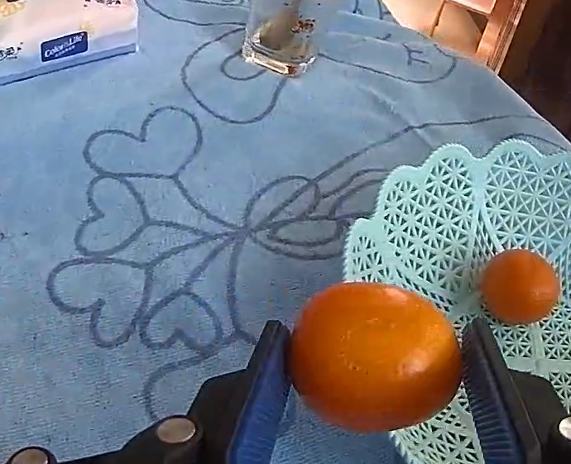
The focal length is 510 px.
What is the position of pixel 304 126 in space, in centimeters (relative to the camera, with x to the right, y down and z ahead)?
(1.2, -6.9, 33.1)

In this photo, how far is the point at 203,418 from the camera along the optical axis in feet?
0.284

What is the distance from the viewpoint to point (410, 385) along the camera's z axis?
10.4 centimetres

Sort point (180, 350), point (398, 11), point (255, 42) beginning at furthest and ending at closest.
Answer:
point (398, 11), point (255, 42), point (180, 350)

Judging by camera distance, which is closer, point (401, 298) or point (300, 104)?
point (401, 298)

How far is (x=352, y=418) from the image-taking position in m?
0.108

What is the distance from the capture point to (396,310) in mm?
110

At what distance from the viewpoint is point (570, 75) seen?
0.934 m

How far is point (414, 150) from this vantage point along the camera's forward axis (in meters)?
0.330

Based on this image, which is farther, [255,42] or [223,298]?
[255,42]

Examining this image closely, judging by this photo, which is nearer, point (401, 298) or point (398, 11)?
point (401, 298)

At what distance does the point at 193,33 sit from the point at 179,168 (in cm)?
17.6

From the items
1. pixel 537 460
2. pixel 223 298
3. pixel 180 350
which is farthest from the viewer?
pixel 223 298

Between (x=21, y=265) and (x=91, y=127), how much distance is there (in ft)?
0.352

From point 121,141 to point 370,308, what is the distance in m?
0.228

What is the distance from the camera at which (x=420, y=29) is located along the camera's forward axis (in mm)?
2688

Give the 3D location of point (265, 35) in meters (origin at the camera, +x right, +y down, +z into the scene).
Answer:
(-0.019, -0.148, 0.367)

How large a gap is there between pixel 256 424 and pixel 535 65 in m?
1.110

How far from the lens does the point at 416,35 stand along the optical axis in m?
0.451

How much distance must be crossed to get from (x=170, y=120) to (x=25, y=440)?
0.209 metres

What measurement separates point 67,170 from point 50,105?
0.225 ft

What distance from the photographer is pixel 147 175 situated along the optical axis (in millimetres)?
277

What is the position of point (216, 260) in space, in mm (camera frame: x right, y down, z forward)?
(-34, 14, 245)
